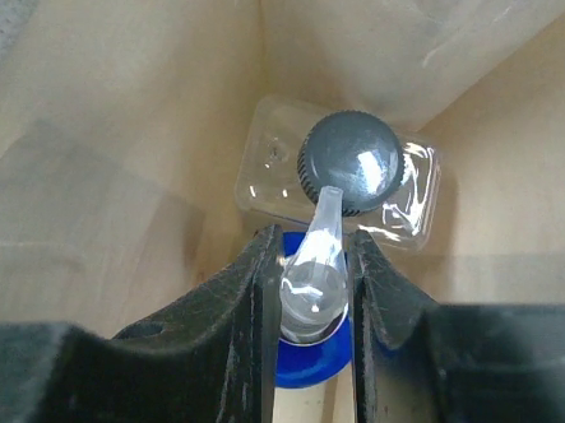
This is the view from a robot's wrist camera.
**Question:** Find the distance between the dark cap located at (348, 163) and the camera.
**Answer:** 154 mm

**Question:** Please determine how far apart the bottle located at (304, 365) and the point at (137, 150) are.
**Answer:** 88 mm

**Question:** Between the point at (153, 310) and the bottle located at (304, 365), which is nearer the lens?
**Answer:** the bottle located at (304, 365)

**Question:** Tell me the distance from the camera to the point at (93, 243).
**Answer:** 170 mm

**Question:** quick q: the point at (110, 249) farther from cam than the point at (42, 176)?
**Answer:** yes

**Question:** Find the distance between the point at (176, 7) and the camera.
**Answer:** 140 mm

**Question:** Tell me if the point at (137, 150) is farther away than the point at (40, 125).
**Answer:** yes

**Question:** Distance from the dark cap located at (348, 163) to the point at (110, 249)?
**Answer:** 89 mm

